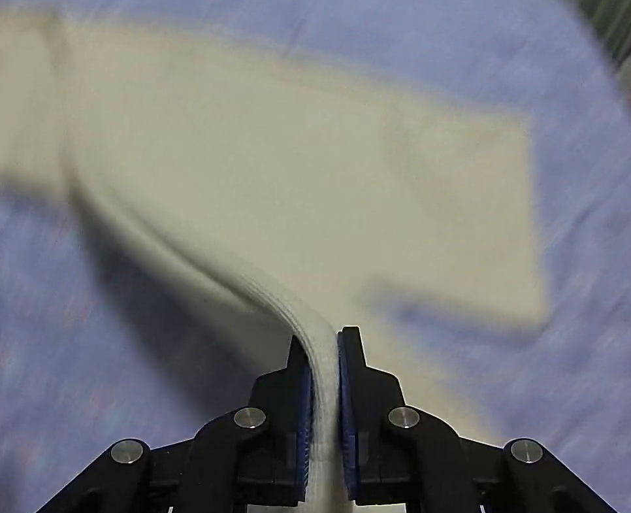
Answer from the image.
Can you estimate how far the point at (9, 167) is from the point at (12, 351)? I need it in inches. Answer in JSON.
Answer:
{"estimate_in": 6.3}
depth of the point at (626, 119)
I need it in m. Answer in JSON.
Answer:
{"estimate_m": 0.501}
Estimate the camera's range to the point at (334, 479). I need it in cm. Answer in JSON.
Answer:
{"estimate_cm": 8.7}
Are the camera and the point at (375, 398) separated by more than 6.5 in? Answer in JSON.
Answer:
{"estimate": false}
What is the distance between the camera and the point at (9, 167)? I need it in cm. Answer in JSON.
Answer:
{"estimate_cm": 26.8}
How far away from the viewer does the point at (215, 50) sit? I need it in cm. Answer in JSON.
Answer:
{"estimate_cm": 37.2}
